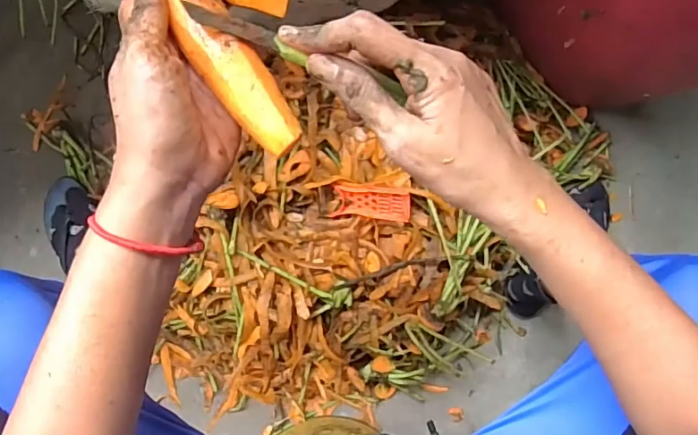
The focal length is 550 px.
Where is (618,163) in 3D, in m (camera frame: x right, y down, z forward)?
(0.460, -0.113, 0.862)

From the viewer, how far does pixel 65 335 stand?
256 mm

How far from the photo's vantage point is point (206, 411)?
802mm

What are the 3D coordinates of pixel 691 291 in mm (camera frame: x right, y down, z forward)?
(256, 37, 350)

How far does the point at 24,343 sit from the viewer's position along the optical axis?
287 millimetres

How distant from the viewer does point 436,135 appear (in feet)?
0.886

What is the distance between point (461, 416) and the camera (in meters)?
0.829

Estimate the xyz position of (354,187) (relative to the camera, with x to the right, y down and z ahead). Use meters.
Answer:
(0.007, -0.039, 0.721)

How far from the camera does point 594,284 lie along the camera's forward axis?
11.17 inches

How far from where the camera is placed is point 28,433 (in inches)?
9.47

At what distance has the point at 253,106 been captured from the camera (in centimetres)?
26.9

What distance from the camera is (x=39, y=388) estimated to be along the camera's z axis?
0.249 m
